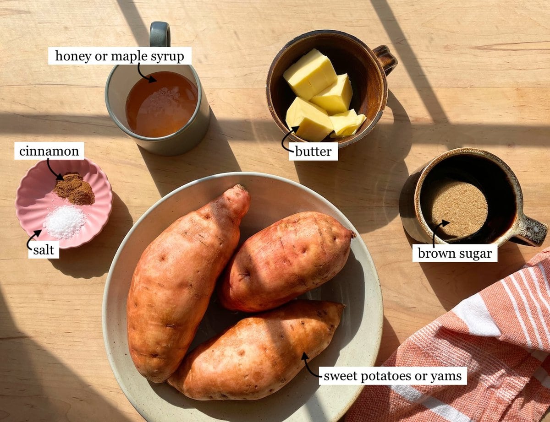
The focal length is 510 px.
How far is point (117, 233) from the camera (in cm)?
49.2
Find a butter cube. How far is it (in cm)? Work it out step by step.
Position in the image: (310, 74)
Edges: (290, 87), (330, 62)
Size in the image = √((330 - 290)² + (87 - 62)²) = 47 px
Real size ≈ 4.2 cm
Distance = focal length · real size / size in the image = 510 · 4.2 / 47 = 45.6 cm
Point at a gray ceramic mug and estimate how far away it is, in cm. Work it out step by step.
Position in the image: (130, 78)
Edges: (134, 65), (185, 151)
Size in the image = √((185 - 134)² + (151 - 65)²) = 100 px
Real size ≈ 8.7 cm
Distance = focal length · real size / size in the image = 510 · 8.7 / 100 = 44.4 cm
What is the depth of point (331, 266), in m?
0.416
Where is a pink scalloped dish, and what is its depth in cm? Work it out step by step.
Position in the image: (52, 203)
Edges: (15, 199), (112, 204)
Size in the image = √((112 - 15)² + (204 - 199)²) = 97 px
Real size ≈ 9.2 cm
Distance = focal length · real size / size in the image = 510 · 9.2 / 97 = 48.4 cm
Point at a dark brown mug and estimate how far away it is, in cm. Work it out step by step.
Position in the image: (490, 187)
Edges: (406, 181), (547, 226)
Size in the image = √((547 - 406)² + (226 - 181)²) = 148 px
Real size ≈ 13.1 cm
Distance = focal length · real size / size in the image = 510 · 13.1 / 148 = 45.1 cm
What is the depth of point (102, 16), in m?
0.510
